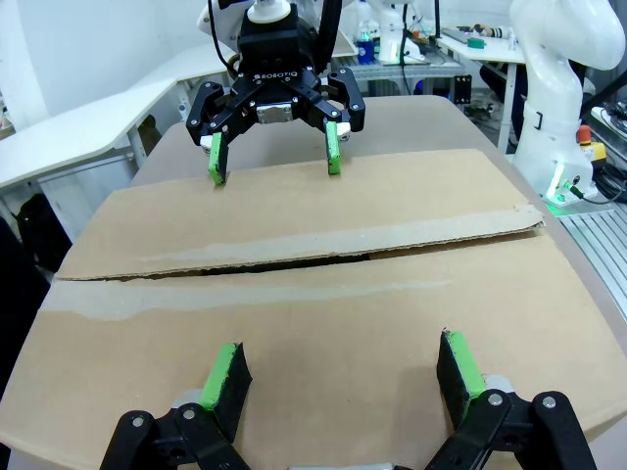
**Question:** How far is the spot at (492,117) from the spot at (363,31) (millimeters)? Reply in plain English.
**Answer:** A straight line from the spot at (492,117) to the spot at (363,31) would be 1493 mm long.

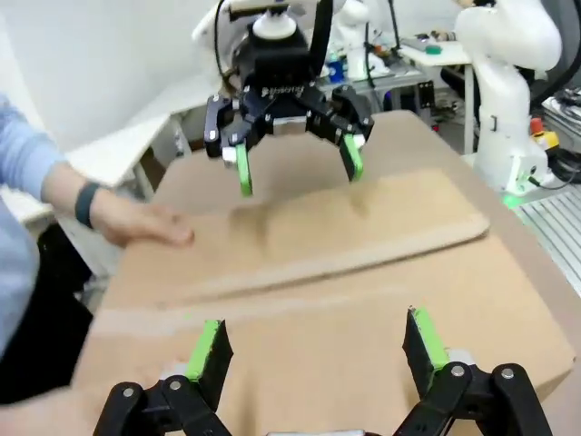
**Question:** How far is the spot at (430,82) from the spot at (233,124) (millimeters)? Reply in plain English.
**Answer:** A straight line from the spot at (430,82) to the spot at (233,124) would be 1587 mm long.

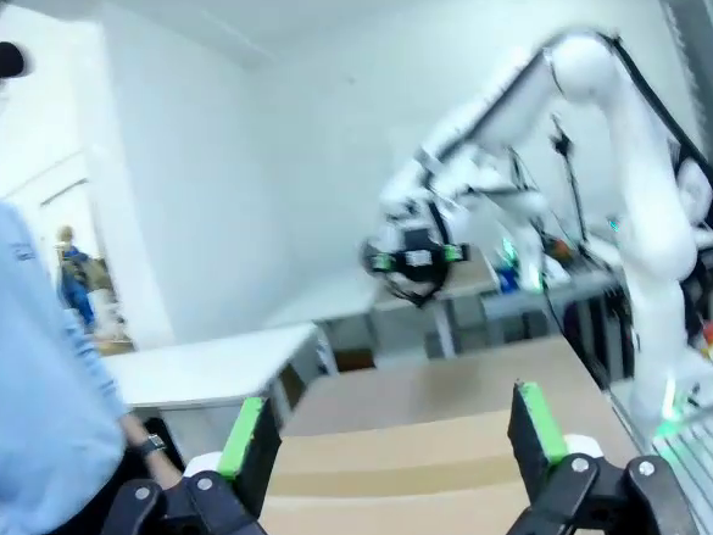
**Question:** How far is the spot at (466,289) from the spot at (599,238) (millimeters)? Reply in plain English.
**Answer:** A straight line from the spot at (466,289) to the spot at (599,238) would be 936 mm long.

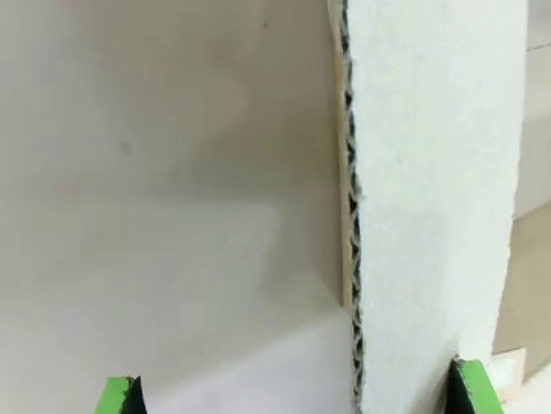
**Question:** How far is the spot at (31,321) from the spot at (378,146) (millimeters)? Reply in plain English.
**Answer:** A straight line from the spot at (31,321) to the spot at (378,146) would be 177 mm long.

